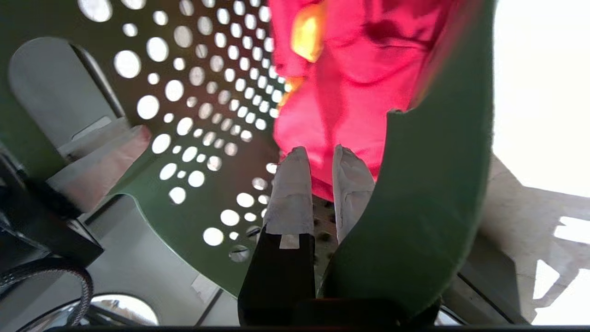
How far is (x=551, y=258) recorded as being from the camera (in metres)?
0.527

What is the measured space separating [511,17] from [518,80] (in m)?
0.082

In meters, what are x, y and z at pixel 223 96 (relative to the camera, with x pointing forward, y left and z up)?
(0.296, 0.075, 0.068)

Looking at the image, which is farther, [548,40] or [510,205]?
[510,205]

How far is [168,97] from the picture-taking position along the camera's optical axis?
9.50 inches

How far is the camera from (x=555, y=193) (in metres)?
0.462

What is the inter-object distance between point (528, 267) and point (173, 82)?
67.6cm

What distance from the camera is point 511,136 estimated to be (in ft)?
1.428

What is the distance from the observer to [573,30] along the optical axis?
331mm

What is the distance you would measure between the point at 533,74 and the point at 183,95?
418 mm

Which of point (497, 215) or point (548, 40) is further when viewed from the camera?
point (497, 215)

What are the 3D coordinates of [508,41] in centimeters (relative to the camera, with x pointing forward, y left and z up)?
(36.3, -26.0, 15.1)

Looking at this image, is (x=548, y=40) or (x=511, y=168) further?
(x=511, y=168)

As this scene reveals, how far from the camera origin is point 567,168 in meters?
0.431

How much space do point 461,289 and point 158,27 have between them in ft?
1.321

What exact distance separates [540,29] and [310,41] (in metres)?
0.277

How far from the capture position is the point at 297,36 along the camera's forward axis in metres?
0.304

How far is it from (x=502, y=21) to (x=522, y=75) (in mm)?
77

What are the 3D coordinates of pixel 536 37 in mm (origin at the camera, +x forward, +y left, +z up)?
(349, -283, 150)

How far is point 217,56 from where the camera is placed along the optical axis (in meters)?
0.277

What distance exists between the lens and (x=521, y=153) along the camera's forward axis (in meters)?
0.446
